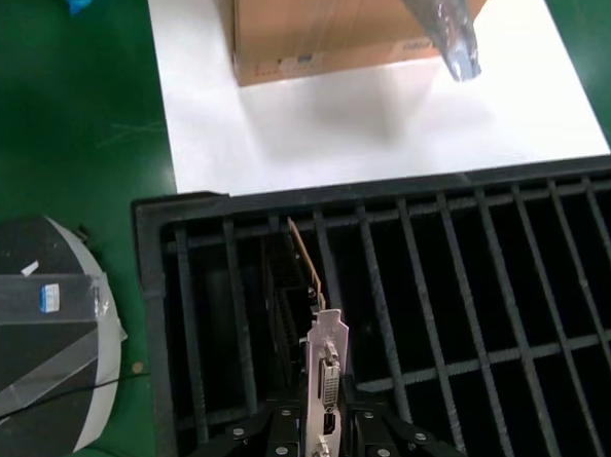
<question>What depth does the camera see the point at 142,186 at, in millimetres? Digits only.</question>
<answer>1047</answer>
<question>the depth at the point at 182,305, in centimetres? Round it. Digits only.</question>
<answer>32</answer>
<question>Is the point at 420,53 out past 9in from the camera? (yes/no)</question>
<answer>yes</answer>
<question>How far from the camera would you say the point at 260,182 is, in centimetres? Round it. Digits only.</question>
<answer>50</answer>
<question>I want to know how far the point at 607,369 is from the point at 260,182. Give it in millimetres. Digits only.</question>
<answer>397</answer>
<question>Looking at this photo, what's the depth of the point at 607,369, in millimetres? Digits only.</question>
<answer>352</answer>
